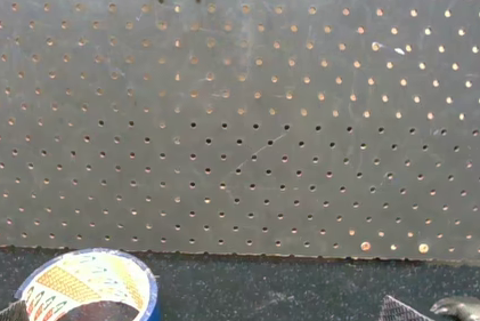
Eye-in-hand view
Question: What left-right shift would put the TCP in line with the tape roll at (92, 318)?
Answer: left: 8.6cm

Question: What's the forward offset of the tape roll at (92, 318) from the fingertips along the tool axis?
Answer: 12.5cm

